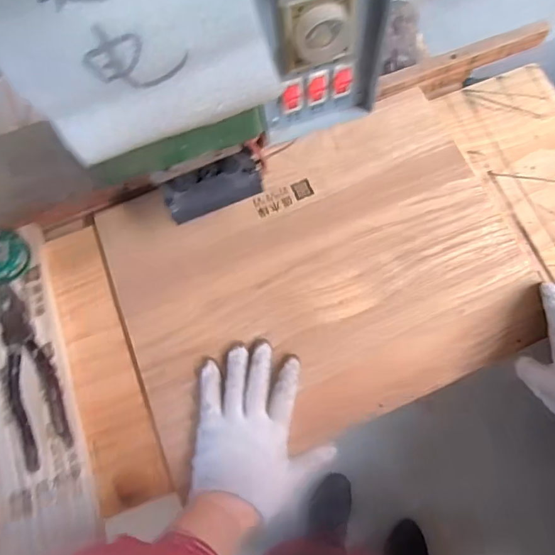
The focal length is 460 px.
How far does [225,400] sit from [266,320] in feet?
0.301

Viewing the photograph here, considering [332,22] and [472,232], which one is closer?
[332,22]

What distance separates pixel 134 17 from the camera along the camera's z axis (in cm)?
21.1

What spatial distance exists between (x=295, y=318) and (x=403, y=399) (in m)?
0.138

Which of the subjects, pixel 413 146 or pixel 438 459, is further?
pixel 438 459

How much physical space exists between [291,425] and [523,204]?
1.180ft

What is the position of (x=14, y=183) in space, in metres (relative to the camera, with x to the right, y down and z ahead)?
(-0.411, -0.148, 0.754)

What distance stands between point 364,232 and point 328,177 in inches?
3.22

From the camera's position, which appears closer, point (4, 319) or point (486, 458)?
point (4, 319)

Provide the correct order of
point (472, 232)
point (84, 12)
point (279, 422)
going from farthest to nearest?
point (472, 232) → point (279, 422) → point (84, 12)

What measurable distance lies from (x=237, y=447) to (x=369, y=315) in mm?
187

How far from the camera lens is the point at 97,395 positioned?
0.522 metres

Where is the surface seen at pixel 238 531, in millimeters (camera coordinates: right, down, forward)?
(-32, 214, 405)

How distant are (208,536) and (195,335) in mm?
193

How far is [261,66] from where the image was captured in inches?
10.06

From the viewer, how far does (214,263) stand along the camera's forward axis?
0.533 metres

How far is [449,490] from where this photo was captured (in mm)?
1140

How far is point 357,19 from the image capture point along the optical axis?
0.268m

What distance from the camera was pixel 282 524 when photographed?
1068 millimetres

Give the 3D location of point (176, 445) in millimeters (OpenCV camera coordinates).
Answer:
(-99, 167, 478)

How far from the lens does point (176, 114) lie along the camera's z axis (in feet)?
0.877

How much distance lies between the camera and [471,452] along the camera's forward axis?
1.141 m

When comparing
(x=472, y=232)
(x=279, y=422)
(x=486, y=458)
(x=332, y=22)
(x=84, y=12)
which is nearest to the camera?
(x=84, y=12)
